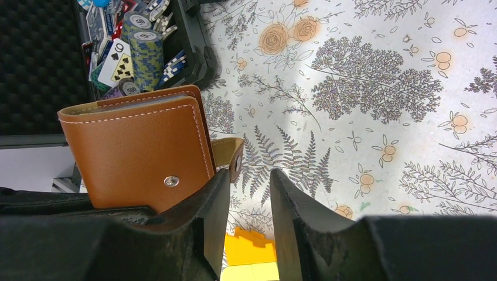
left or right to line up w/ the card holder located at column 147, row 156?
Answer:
left
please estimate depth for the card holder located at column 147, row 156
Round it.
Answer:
around 14cm
